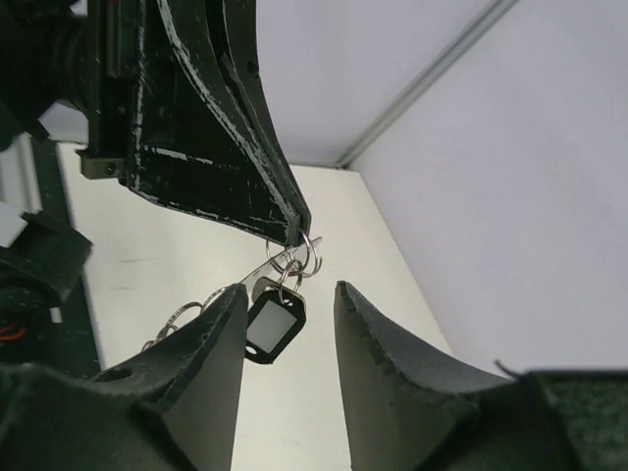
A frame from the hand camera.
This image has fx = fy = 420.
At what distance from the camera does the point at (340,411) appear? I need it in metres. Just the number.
0.673
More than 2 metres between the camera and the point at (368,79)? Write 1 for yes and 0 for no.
0
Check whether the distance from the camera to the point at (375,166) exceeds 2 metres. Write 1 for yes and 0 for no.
0
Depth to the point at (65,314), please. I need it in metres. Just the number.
0.503
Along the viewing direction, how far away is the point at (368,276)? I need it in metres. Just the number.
0.894
